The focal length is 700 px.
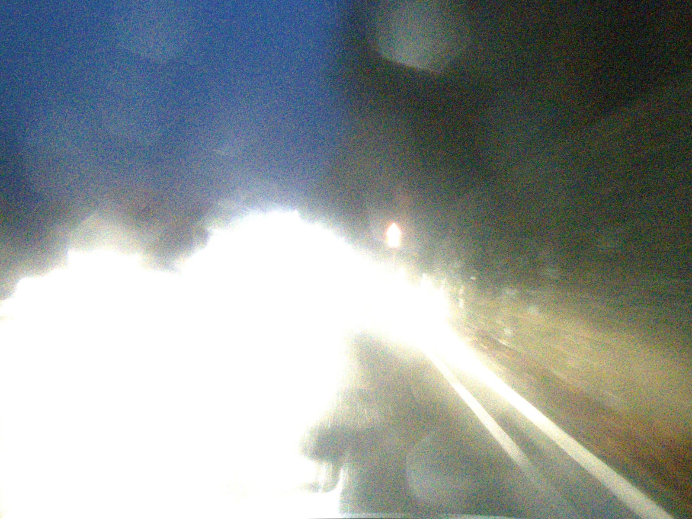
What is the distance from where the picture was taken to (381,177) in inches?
1732

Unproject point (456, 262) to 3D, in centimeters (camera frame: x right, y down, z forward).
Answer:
(272, 6, 1719)

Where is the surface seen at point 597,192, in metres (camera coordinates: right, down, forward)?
(2.85, -0.73, 7.84)

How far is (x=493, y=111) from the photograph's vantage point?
2211cm

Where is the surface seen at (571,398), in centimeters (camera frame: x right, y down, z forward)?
(230, 135, 707)

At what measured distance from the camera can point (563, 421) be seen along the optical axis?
6.21 m

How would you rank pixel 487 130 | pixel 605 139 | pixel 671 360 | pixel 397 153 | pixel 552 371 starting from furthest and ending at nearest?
1. pixel 397 153
2. pixel 487 130
3. pixel 552 371
4. pixel 605 139
5. pixel 671 360

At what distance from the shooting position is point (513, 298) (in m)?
11.1

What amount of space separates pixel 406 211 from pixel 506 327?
110 ft

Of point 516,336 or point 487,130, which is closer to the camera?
point 516,336

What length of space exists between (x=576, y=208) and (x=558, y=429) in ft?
10.8

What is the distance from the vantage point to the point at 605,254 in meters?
7.29

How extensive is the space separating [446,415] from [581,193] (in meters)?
3.28

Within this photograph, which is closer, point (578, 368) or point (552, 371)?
point (578, 368)

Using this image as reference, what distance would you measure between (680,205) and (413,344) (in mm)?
6804

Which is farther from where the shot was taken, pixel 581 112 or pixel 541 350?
pixel 581 112

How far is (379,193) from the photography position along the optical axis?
44.5m

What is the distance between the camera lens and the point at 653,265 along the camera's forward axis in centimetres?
614

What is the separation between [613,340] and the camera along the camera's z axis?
6872 mm

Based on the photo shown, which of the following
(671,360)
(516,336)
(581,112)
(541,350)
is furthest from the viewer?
(581,112)

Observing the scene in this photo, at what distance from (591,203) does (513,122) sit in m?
16.0

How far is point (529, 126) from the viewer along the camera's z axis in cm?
1974

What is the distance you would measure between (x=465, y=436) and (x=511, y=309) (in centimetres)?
539
